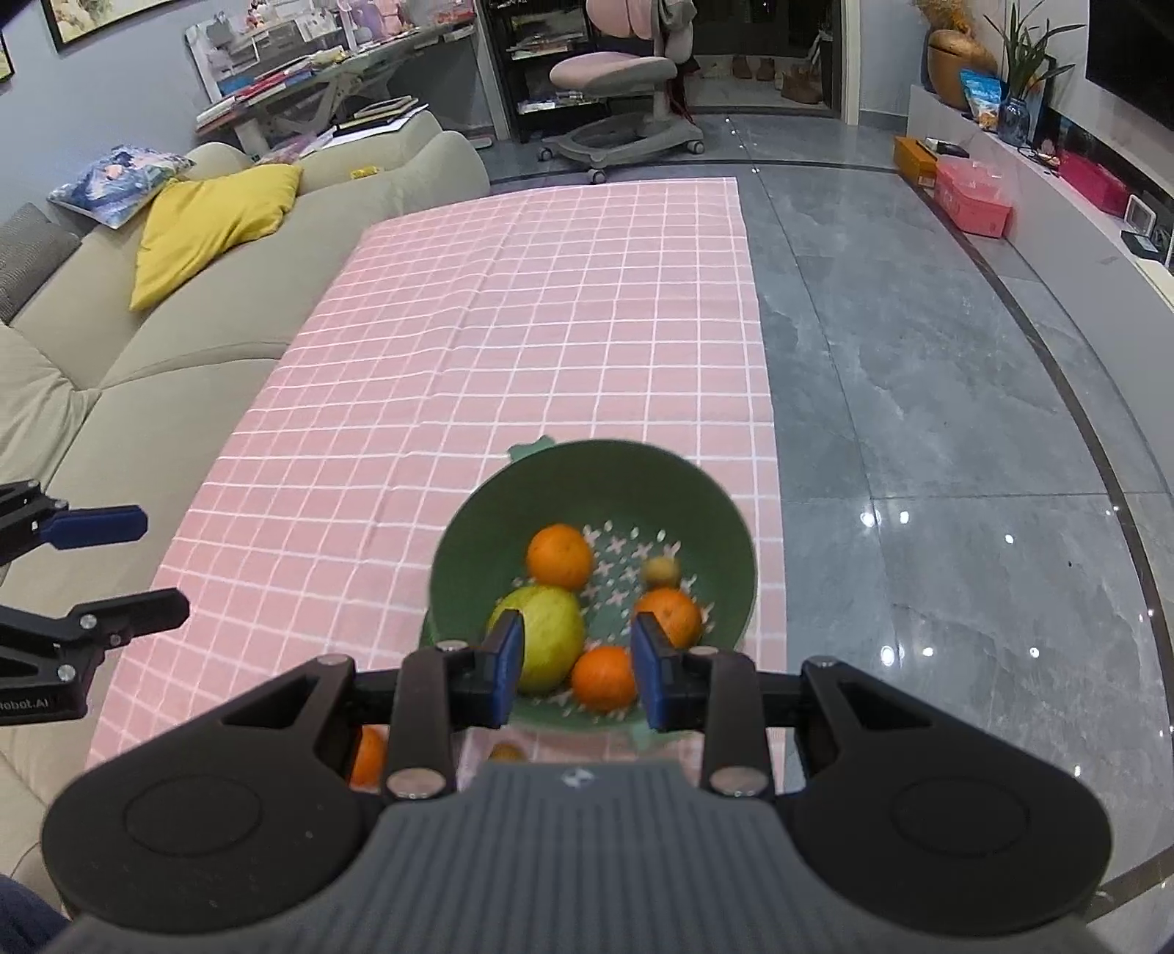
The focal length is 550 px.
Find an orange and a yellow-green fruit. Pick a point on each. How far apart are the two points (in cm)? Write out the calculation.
Orange: at (560, 558), depth ≈ 35.5 cm
Yellow-green fruit: at (552, 617), depth ≈ 33.0 cm
Offset in the image plane ≈ 3.4 cm
Depth offset = 35.5 - 33.0 = 2.5 cm
Total distance = sqrt(offset in the image plane^2 + depth offset^2) = sqrt(3.4^2 + 2.5^2) = 4.2 cm
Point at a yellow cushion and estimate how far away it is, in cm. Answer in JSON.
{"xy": [193, 220], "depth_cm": 97.4}
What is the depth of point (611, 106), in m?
2.106
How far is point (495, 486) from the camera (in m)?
0.374
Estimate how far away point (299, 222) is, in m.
0.995
